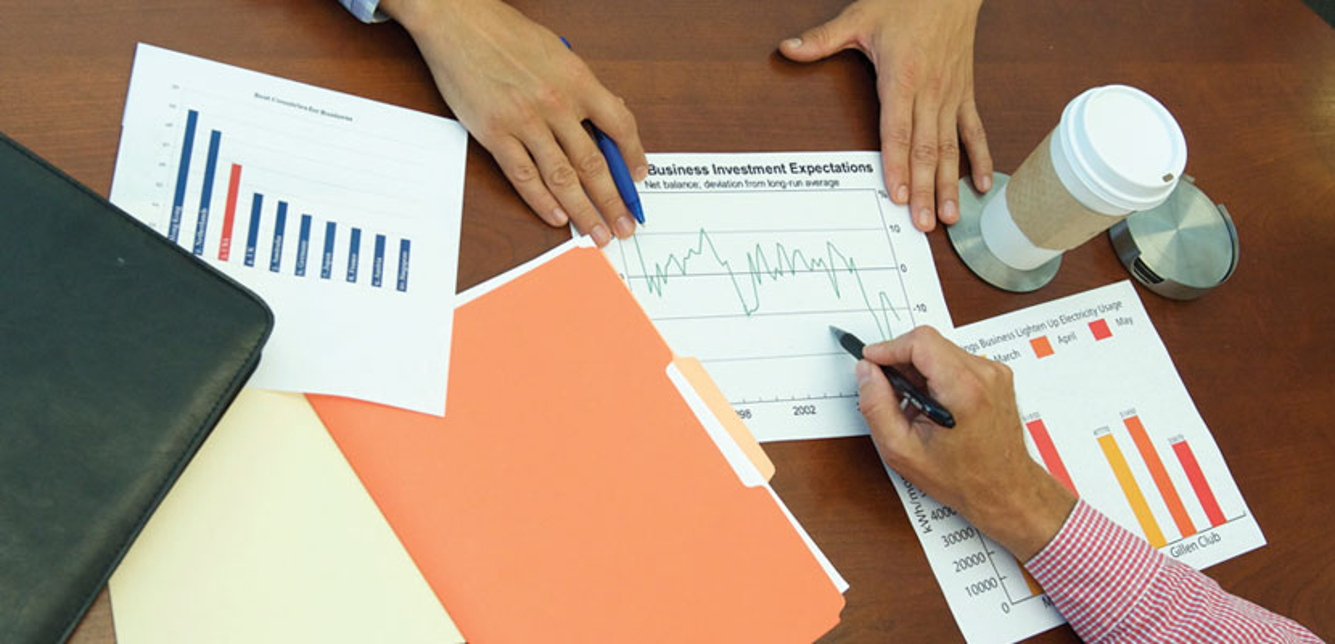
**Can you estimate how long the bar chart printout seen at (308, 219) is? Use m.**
0.27 metres.

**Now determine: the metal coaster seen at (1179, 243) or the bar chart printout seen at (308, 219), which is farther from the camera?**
The metal coaster.

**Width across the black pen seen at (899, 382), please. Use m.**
0.01 metres.

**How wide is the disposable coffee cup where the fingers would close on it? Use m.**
0.07 metres.

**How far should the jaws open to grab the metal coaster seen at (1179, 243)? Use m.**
0.10 metres.

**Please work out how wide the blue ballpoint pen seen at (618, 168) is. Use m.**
0.01 metres.

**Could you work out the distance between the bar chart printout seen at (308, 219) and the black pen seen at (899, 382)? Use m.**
0.40 metres.

